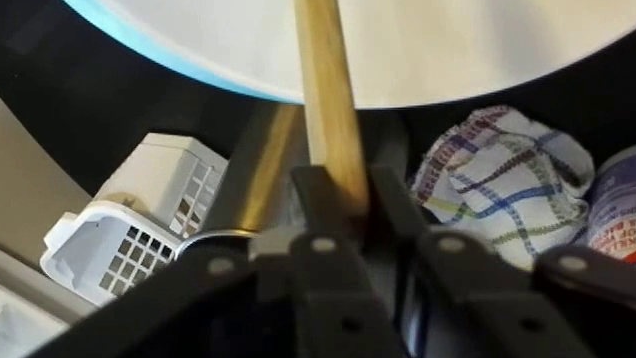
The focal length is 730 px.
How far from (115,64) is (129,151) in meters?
0.119

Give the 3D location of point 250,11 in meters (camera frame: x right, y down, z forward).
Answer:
(-0.033, -0.082, 0.353)

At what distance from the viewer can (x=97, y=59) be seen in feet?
2.015

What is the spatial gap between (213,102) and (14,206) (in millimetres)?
307

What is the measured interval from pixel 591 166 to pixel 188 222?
12.06 inches

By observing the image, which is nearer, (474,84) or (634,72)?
(474,84)

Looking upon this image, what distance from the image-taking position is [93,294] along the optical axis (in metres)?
0.718

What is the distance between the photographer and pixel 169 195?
0.608 metres

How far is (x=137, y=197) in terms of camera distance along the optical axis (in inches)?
23.55

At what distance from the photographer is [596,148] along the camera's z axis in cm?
54.0

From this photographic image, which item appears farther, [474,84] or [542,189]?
[542,189]

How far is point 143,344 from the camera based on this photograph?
3.99 inches

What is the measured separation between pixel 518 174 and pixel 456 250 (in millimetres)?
447

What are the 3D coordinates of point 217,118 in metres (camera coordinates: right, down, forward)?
(-0.087, -0.053, 0.630)

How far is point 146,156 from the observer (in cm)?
64.5

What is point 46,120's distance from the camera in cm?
70.5
